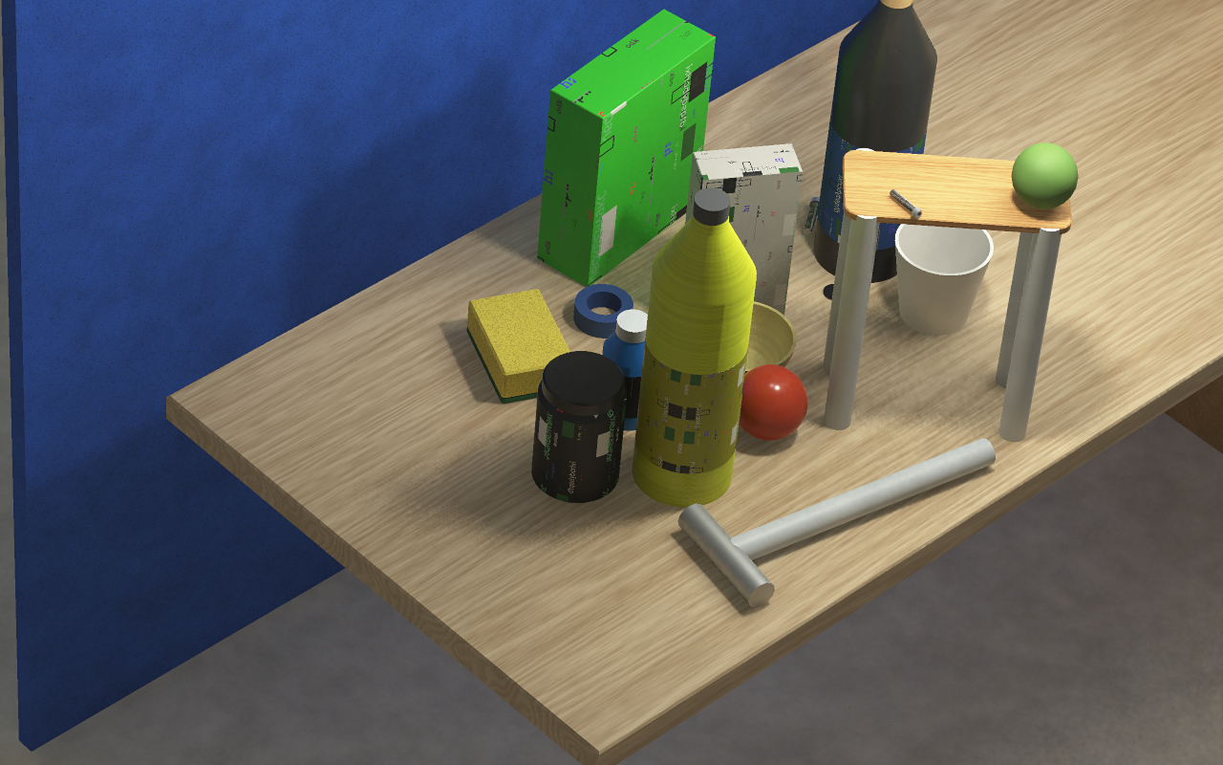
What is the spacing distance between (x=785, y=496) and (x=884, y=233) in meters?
0.313

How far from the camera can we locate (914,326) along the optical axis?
13.614ft

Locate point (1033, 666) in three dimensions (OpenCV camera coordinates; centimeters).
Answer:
(43.5, 29.3, 470.4)

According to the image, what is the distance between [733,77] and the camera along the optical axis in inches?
187.29

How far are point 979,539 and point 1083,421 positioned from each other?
0.775m

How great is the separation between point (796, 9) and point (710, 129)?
46.0 cm

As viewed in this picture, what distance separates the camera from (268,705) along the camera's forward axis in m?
4.587

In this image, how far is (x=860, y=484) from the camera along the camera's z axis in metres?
3.995

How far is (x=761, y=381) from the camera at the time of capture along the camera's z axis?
3.990 meters

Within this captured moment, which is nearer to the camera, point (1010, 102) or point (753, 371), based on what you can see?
point (753, 371)

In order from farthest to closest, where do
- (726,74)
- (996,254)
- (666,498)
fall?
(726,74) > (996,254) > (666,498)

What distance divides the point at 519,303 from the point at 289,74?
13.08 inches

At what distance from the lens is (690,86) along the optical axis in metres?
4.137

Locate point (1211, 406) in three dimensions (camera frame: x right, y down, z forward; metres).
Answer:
(0.650, 0.026, 4.948)

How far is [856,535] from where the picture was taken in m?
3.946

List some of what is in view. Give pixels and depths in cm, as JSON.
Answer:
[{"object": "box", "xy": [623, 146], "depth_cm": 408.7}]

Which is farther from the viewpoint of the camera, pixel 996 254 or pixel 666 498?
pixel 996 254

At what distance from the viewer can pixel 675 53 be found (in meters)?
4.108
